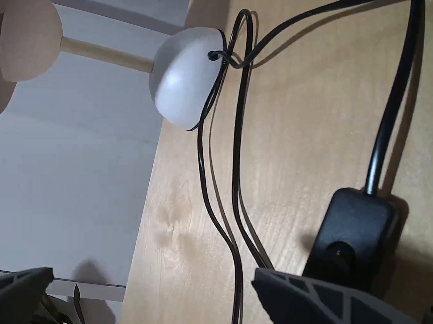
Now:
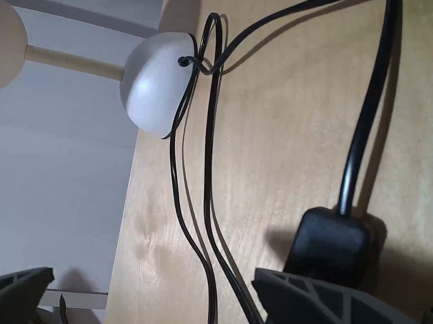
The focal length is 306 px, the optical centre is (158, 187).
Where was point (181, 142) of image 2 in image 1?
[209, 133]
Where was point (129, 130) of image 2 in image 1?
[151, 125]
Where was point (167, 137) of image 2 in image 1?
[194, 128]
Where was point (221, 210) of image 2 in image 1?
[249, 196]
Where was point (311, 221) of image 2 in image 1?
[340, 200]
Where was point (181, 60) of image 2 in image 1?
[211, 54]
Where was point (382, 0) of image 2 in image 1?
[406, 3]
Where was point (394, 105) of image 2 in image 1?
[416, 97]
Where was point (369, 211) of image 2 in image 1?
[393, 192]
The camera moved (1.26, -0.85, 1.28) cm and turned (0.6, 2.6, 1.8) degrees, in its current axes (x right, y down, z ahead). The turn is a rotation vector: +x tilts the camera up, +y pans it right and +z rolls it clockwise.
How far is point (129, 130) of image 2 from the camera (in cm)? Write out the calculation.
Match in image 1: (151, 125)
Lens distortion: small
With the camera's turn undone = (151, 125) rotated by (-0.6, -2.6, -1.8) degrees = (135, 129)
Parallax in x = 135 - 129 = 6 px, too small to triangulate
Depth ~ 149.3 cm
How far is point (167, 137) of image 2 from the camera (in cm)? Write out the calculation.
Match in image 1: (194, 128)
Lens distortion: small
With the camera's turn undone = (194, 128) rotated by (-0.6, -2.6, -1.8) degrees = (178, 131)
Parallax in x = 178 - 167 = 11 px
Pixels from centre = 178 - 158 = 20 px
Depth = (focal length * move right - pixels from centre * move ahead) / parallax = (306 * 1.26 - 20 * 1.28) / 11 = (385.56 - 25.6) / 11 = 359.96 / 11 = 32.7 cm
